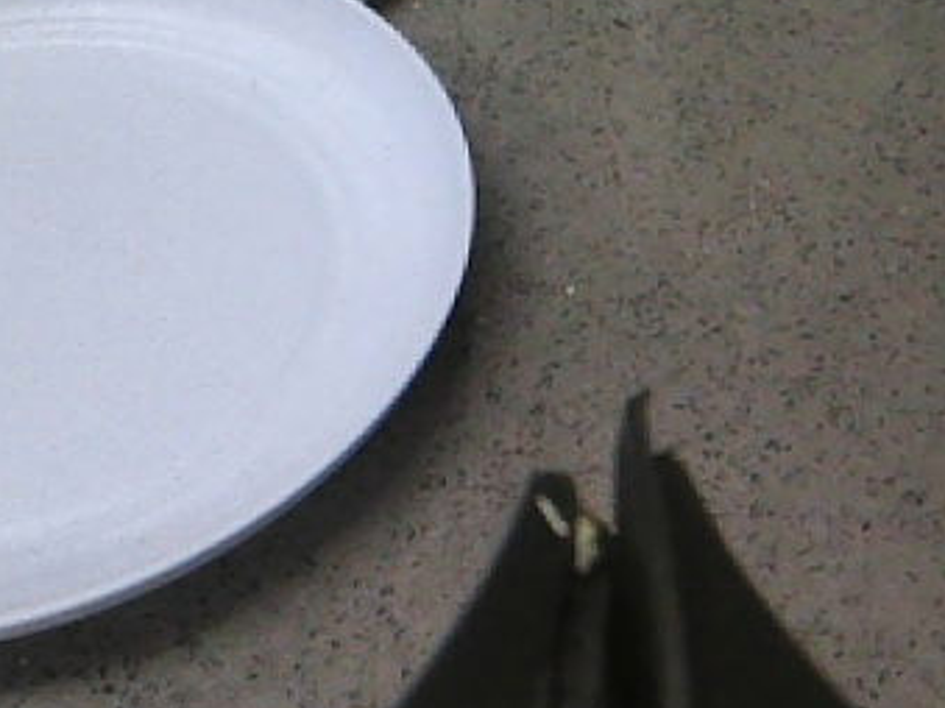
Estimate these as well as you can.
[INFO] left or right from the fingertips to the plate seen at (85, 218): left
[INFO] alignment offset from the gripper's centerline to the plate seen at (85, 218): left 14 centimeters, down 6 centimeters
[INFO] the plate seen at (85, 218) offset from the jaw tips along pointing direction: 24 centimeters
